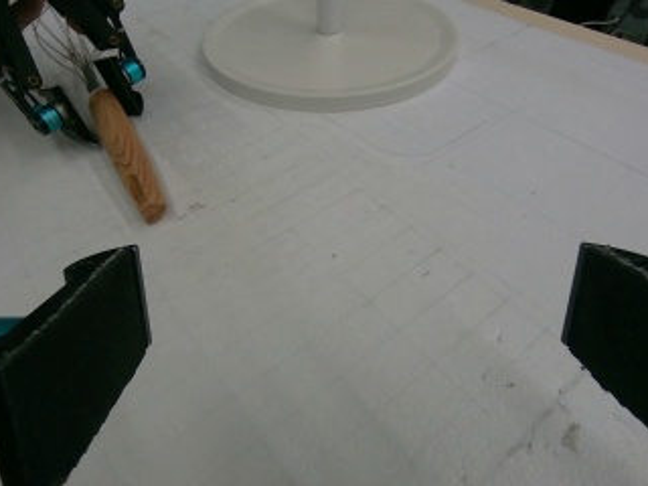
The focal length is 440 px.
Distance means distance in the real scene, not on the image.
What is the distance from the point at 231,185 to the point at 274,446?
14.8 cm

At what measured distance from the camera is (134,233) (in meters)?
0.23

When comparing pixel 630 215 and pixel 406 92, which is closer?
pixel 630 215

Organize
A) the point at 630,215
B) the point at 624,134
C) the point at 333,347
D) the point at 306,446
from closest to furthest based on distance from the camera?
1. the point at 306,446
2. the point at 333,347
3. the point at 630,215
4. the point at 624,134

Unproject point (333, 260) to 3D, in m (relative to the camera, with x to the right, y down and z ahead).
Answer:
(0.004, 0.008, 0.214)

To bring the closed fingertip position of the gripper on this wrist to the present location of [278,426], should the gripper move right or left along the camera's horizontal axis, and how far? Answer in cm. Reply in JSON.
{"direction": "left", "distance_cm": 2.1}

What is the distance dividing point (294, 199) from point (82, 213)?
119mm

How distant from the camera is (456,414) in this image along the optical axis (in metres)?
0.16

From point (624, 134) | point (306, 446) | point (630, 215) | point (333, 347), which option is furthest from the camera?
point (624, 134)

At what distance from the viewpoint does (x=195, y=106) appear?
0.31 metres

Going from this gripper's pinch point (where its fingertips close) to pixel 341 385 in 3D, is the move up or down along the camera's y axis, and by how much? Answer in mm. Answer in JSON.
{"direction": "down", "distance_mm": 49}

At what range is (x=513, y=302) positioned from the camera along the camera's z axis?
0.20m

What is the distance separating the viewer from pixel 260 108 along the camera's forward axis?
309mm

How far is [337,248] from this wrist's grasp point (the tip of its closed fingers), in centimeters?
10.7

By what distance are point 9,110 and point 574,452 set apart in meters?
0.40

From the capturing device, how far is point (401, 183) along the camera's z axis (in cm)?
25.2

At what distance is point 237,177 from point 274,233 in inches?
2.08

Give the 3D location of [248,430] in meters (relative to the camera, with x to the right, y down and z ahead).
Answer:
(-0.028, 0.069, 0.160)

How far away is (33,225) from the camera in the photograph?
23.3 cm

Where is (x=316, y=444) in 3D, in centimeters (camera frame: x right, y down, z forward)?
(-0.3, 7.2, 15.7)

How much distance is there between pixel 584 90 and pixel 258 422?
0.31 m

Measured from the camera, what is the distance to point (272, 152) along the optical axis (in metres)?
0.27

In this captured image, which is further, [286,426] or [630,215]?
[630,215]

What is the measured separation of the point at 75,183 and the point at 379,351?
0.668 ft

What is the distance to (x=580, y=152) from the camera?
26.7 centimetres

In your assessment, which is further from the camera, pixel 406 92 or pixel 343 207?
pixel 406 92

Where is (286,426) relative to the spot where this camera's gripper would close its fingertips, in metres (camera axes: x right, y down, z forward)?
(-0.018, 0.061, 0.049)
